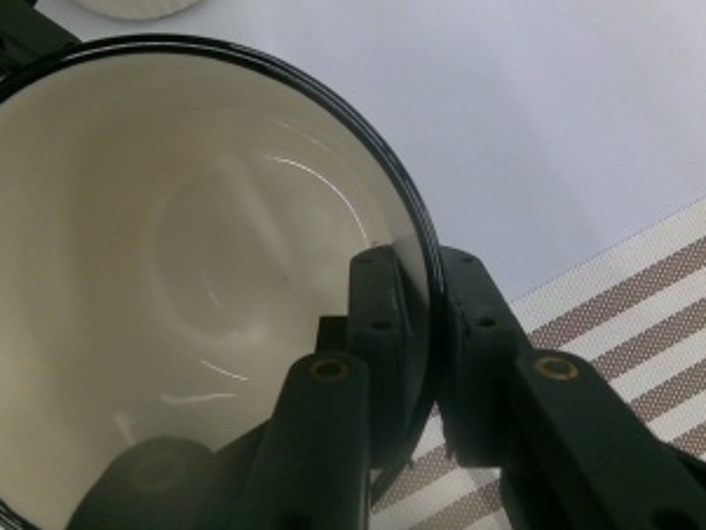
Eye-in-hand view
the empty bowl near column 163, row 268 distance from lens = 145 millimetres
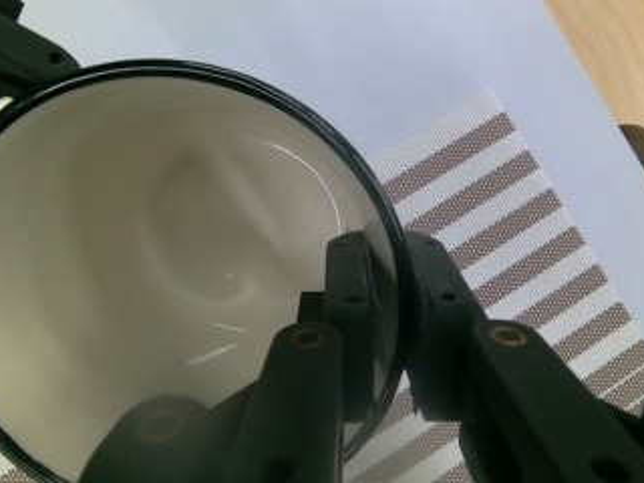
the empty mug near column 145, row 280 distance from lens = 131 millimetres
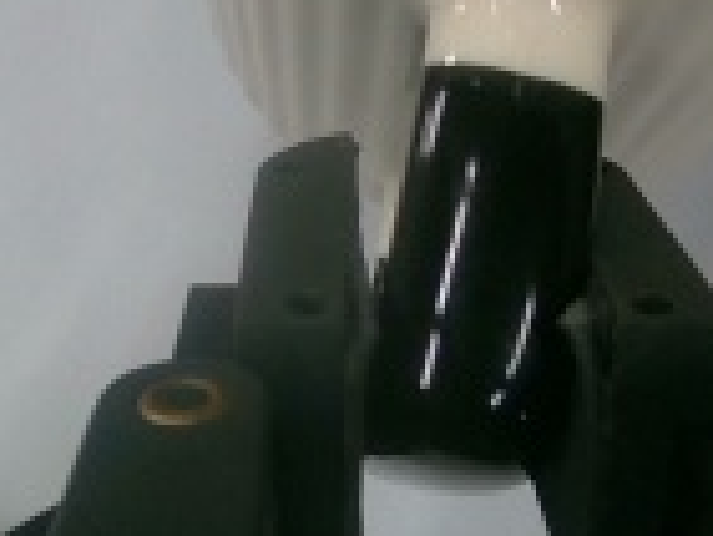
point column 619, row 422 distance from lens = 75 millimetres
